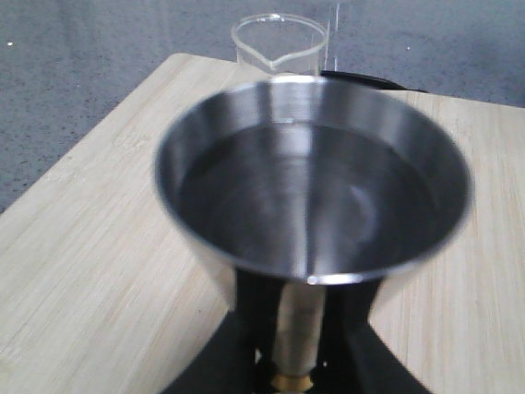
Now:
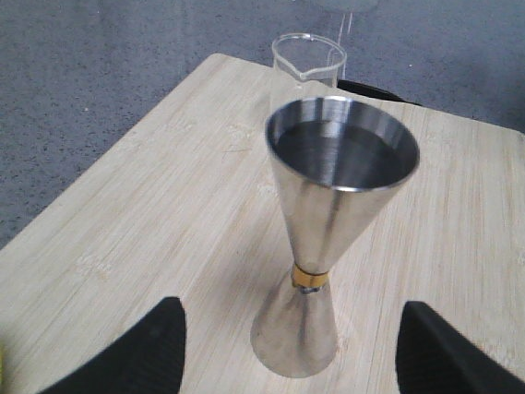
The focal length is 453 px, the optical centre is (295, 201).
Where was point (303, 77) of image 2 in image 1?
[274, 66]
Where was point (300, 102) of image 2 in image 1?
[231, 91]
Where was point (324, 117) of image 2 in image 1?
[278, 117]
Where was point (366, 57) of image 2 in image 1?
[357, 44]
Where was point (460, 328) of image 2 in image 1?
out of view
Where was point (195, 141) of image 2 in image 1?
[147, 161]
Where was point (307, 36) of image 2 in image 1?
[276, 16]
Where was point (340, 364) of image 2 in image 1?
out of view
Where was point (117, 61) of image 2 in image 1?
[62, 73]
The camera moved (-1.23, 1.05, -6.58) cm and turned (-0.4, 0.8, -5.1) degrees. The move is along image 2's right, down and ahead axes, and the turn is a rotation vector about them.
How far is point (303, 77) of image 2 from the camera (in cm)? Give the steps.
Match in image 1: (274, 66)
Lens distortion: small
Without the rotation = (274, 66) rotated by (0.4, -0.8, 5.1) degrees = (280, 61)
Shift in x = 280 - 303 = -23 px
Pixels from centre = 280 - 295 = -15 px
Depth = (focal length * move right - pixels from centre * move ahead) / shift = (453 * (-1.23) - (-15) * (-6.58)) / (-23) = (-557.19 - 98.7) / (-23) = -655.89 / (-23) = 28.5 cm
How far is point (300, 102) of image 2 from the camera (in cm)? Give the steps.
Match in image 1: (231, 91)
Lens distortion: small
Without the rotation = (231, 91) rotated by (0.4, -0.8, 5.1) degrees = (235, 82)
Shift in x = 235 - 300 = -65 px
Pixels from centre = 235 - 295 = -60 px
Depth = (focal length * move right - pixels from centre * move ahead) / shift = (453 * (-1.23) - (-60) * (-6.58)) / (-65) = (-557.19 - 394.8) / (-65) = -951.99 / (-65) = 14.6 cm
